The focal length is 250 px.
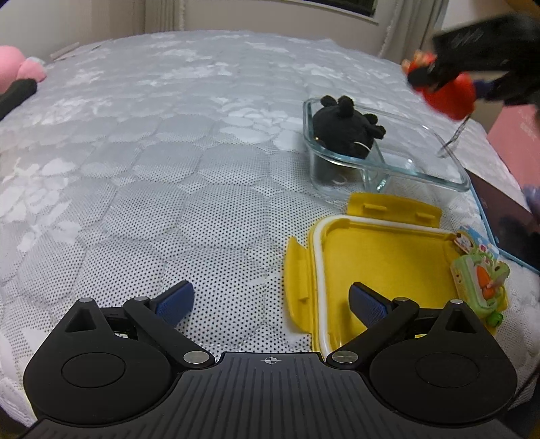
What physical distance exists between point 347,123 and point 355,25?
6.721ft

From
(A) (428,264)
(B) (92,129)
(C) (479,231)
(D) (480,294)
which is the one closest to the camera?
(D) (480,294)

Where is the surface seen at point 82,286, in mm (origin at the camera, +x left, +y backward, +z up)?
(138, -143, -47)

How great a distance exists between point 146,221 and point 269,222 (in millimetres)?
103

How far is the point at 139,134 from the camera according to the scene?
0.275 m

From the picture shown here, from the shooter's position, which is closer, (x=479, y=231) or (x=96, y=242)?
(x=96, y=242)

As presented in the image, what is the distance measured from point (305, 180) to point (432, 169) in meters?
0.222

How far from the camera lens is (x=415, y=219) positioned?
0.227 metres

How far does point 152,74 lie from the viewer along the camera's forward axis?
1.434 feet

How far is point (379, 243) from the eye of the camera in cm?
20.5

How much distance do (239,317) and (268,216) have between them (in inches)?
3.60

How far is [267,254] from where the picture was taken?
18.8cm

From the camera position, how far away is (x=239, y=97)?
37.0 cm

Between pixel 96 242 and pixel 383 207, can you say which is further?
pixel 383 207

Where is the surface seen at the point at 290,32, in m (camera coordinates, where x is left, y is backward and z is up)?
(-0.154, -1.591, 1.512)

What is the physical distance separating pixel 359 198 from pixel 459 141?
0.440m

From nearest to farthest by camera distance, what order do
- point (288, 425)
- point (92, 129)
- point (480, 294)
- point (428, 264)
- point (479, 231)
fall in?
1. point (288, 425)
2. point (480, 294)
3. point (428, 264)
4. point (479, 231)
5. point (92, 129)

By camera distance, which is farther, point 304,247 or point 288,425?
point 304,247

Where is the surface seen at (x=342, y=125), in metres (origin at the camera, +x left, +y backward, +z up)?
(-0.071, -0.230, 0.095)

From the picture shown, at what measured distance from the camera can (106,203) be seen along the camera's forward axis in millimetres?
196

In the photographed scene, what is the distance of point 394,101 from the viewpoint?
19.58 inches

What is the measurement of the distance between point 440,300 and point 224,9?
2225 mm

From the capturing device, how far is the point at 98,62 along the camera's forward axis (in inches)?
21.42
